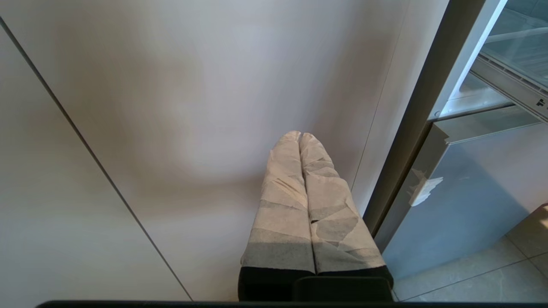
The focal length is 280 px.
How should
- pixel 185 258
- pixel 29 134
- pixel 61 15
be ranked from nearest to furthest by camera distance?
pixel 61 15 < pixel 29 134 < pixel 185 258

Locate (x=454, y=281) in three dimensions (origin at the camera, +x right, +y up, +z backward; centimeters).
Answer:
(73.6, -51.4, -111.3)

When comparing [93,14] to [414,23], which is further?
[414,23]

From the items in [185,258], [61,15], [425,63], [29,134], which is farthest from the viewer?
[185,258]

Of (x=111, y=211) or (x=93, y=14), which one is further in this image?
(x=111, y=211)

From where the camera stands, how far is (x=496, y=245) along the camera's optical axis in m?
1.218

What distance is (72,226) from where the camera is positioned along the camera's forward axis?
1.594 feet

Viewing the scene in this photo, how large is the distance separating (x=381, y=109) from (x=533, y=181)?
0.580 meters

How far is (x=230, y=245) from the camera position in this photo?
2.273 feet

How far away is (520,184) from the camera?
72.6cm

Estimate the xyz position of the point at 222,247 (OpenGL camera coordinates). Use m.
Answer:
(-0.123, -0.228, -0.689)

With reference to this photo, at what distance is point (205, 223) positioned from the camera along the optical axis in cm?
58.9

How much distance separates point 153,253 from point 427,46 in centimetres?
66.4

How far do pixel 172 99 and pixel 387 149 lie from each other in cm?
44.3

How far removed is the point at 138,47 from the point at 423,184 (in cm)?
55.3

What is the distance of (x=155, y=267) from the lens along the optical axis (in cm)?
66.9

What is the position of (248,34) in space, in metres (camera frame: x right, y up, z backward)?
(-0.029, 0.145, -0.335)

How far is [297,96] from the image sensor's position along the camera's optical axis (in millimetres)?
421

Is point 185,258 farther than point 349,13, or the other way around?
point 185,258

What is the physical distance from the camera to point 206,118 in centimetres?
40.2

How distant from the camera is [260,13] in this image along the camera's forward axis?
322mm

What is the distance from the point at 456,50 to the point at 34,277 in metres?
0.883

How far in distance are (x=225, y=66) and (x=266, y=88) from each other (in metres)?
0.068
